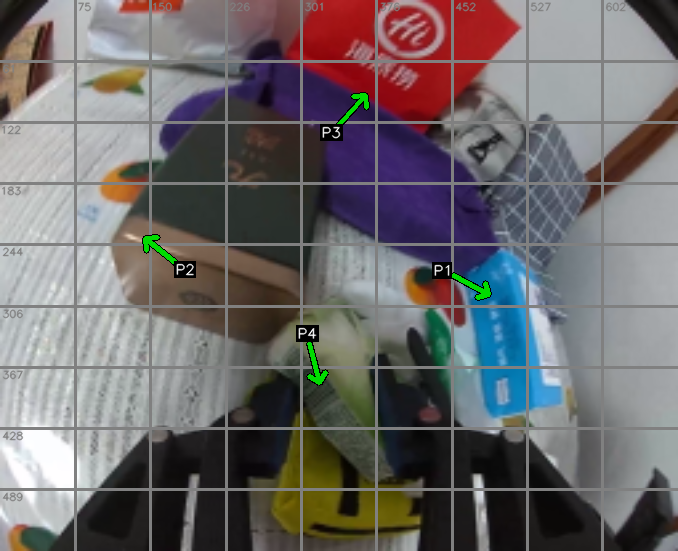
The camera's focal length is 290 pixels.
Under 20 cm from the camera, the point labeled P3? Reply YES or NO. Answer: NO
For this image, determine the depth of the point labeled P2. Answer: 8.0 cm
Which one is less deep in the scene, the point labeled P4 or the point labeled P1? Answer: the point labeled P4
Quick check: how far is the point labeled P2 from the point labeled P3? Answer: 35.0 cm
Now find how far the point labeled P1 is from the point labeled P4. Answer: 22.2 cm
